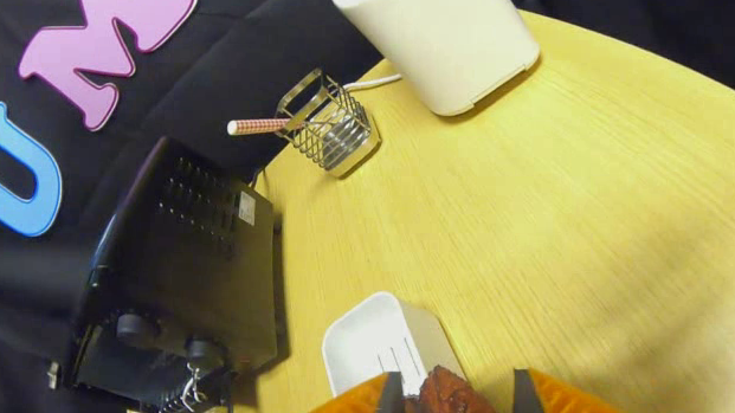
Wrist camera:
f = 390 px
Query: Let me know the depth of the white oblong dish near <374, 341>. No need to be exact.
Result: 230 millimetres
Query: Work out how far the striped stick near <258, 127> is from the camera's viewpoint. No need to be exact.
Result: 368 millimetres
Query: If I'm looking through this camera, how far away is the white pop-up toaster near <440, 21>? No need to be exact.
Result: 271 millimetres
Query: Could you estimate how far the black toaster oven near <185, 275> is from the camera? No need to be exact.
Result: 298 millimetres
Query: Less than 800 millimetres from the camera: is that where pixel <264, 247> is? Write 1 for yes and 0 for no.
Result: 1
